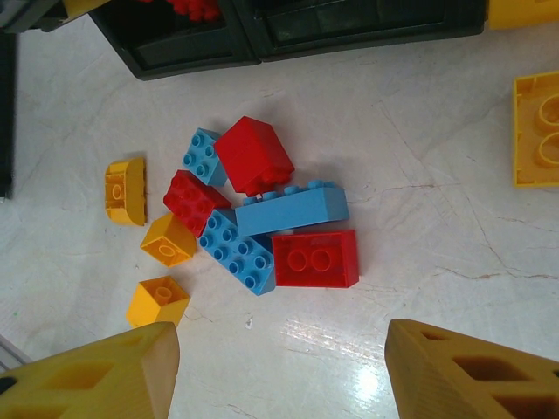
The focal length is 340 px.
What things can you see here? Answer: Toy bricks, dark bins, yellow gripper fingers
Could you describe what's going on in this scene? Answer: A cluster of red, blue and yellow toy building bricks lies on a pale, marbled surface. Dark bins stand at the top, one with something red inside, and two yellow gripper fingers reach in from the bottom.
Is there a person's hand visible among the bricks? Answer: No, there isn't.
Depth reading at the spot at pixel (105,317), in millimeters? A rough figure will do. Answer: 359 mm
What is the distance between the camera and the spot at pixel (128,238), in millimeters? A rough figure will do. Answer: 335 mm
Which of the spot at pixel (138,105) and the flat-lying red brick located at (316,258) is at the greater distance from the camera? Answer: the spot at pixel (138,105)
depth of the spot at pixel (466,392)
In millimeters, please. A rough figure will do. Answer: 57 mm
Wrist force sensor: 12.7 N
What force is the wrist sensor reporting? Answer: The wrist sensor is reporting 12.7 N.
